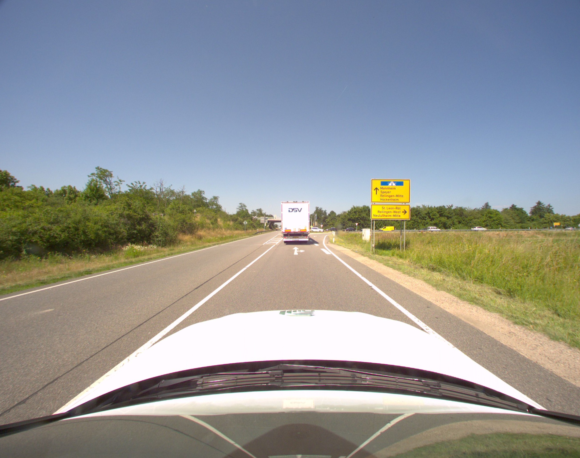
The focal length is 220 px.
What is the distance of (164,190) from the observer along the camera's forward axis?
50800mm

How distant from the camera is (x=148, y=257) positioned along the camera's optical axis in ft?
40.9

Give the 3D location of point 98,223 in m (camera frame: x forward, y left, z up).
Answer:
(13.46, 12.14, 0.23)

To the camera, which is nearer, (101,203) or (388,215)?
(388,215)

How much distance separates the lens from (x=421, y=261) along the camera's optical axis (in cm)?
924

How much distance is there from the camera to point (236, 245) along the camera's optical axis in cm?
1968

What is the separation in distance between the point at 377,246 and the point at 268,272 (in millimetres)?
9521

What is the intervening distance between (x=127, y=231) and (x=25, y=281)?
37.8ft

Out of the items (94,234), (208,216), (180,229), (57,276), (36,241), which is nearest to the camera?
(57,276)

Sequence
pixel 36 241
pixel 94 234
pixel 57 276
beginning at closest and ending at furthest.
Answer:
1. pixel 57 276
2. pixel 36 241
3. pixel 94 234

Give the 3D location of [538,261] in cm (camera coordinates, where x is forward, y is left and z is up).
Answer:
(578, -652, -88)

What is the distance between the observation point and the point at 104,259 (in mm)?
10930

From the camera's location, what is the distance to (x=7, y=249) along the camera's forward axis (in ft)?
31.4

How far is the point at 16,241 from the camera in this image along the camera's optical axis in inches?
388

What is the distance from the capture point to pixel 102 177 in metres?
36.1

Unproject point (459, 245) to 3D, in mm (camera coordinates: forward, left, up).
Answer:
(9526, -7253, -784)

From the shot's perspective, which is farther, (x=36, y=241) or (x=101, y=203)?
(x=101, y=203)

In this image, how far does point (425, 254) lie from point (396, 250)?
2.11m

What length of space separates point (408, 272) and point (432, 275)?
0.70 metres

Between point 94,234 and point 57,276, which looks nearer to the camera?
point 57,276

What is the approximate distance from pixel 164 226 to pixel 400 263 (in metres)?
19.1

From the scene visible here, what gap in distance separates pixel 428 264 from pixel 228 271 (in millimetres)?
7659

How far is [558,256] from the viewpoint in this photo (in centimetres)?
625
